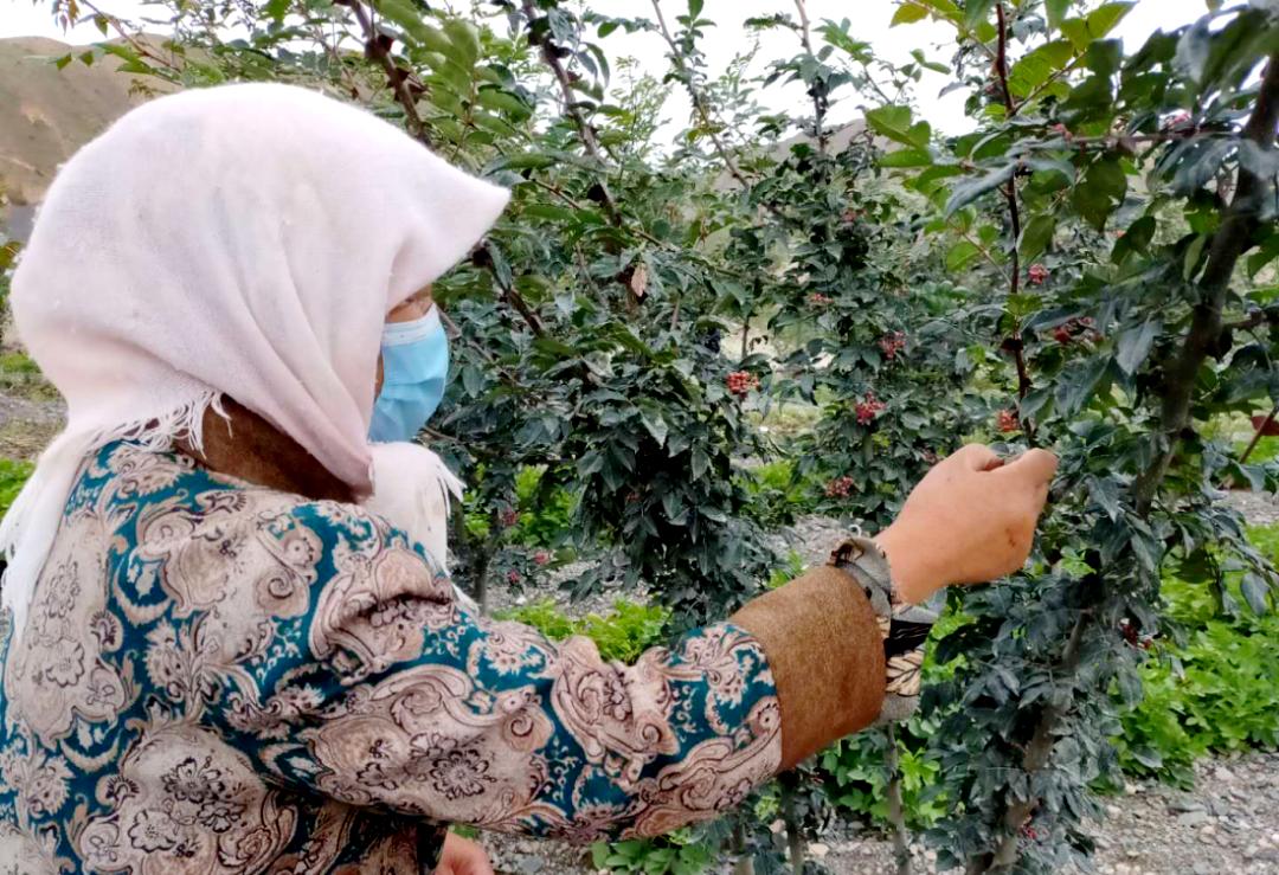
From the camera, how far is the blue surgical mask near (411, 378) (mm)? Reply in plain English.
From where the picture was taken, the blue surgical mask near (411, 378) is about 1036 millimeters away.

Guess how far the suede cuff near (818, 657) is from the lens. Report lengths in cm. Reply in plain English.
The distance between the lens and the suede cuff near (818, 657) is 88.5 centimeters.

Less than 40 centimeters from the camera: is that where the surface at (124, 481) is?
No.

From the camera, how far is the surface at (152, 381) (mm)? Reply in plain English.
The surface at (152, 381) appears at a camera distance of 892 millimeters.

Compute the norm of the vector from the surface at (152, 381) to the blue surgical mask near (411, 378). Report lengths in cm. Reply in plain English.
Between the surface at (152, 381) and the blue surgical mask near (411, 378), the distance is 20.0 centimeters.

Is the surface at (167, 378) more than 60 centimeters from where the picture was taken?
Yes.

